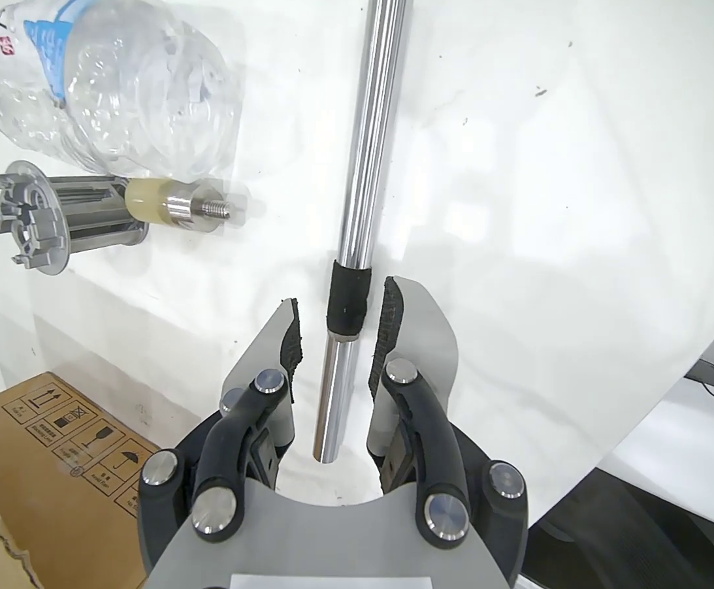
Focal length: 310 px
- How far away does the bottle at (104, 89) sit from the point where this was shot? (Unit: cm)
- 10.4 centimetres.
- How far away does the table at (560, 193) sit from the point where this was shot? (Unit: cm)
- 10.9 centimetres.
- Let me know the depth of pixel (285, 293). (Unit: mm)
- 165 millimetres.
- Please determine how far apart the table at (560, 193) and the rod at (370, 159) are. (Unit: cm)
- 7.2 centimetres.
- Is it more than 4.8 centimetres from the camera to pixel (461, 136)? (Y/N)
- Y.
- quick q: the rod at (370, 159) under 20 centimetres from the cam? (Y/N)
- Y.
